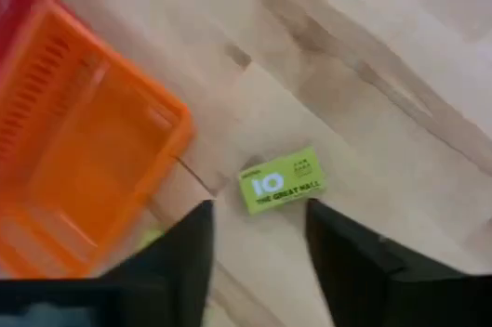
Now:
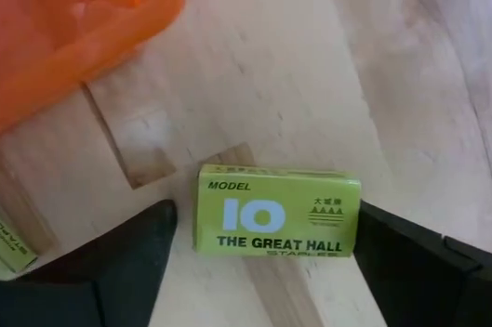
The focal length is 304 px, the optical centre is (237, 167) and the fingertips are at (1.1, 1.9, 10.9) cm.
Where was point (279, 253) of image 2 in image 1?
[289, 197]
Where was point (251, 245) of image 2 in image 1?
[273, 199]
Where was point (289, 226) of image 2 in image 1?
[287, 182]
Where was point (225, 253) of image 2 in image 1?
[263, 207]
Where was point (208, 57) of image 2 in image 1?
[222, 122]
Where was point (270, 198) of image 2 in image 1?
[272, 172]
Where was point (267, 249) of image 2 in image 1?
[282, 198]
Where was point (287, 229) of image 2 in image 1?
[287, 184]
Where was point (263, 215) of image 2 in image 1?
[273, 182]
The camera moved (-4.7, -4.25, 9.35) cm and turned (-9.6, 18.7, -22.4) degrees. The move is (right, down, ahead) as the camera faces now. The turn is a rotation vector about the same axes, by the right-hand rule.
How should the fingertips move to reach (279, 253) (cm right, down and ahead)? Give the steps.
Same point in image 1: (289, 197)
Lens distortion: small
Corrected for the turn = (289, 197) rotated by (9.6, -18.7, 22.4) degrees = (186, 145)
Shift in y = 145 - 253 = -108 px
Pixels from centre = 145 - 167 = -22 px
Depth = (focal length * move down - pixels from centre * move ahead) / shift = (304 * (-4.25) - (-22) * 9.35) / (-108) = (-1292 - (-205.7)) / (-108) = -1086.3 / (-108) = 10.1 cm
Right of the camera = (x - centre x) * depth / focal length = (279 - 237) * 10.1 / 304 = 1.4 cm
Down from the camera = (y - centre y) * depth / focal length = (253 - 167) * 10.1 / 304 = 2.9 cm
From the fingertips = (right, down, depth) - fingertips = (1.4, 2.9, 10.1) - (1.1, 1.9, 10.9) = (0.3, 1.0, -0.8) cm
If I closed now, would that point be between the fingertips? yes
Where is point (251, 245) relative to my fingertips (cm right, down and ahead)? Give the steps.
Same point in image 1: (273, 199)
Lens distortion: small
Corrected for the turn = (273, 199) rotated by (9.6, -18.7, 22.4) degrees = (170, 141)
Shift in y = 141 - 245 = -104 px
Pixels from centre = 141 - 167 = -26 px
Depth = (focal length * move down - pixels from centre * move ahead) / shift = (304 * (-4.25) - (-26) * 9.35) / (-104) = (-1292 - (-243.1)) / (-104) = -1048.9 / (-104) = 10.1 cm
Right of the camera = (x - centre x) * depth / focal length = (251 - 237) * 10.1 / 304 = 0.5 cm
Down from the camera = (y - centre y) * depth / focal length = (245 - 167) * 10.1 / 304 = 2.6 cm
From the fingertips = (right, down, depth) - fingertips = (0.5, 2.6, 10.1) - (1.1, 1.9, 10.9) = (-0.6, 0.7, -0.8) cm
If I closed now, would that point be between the fingertips? yes
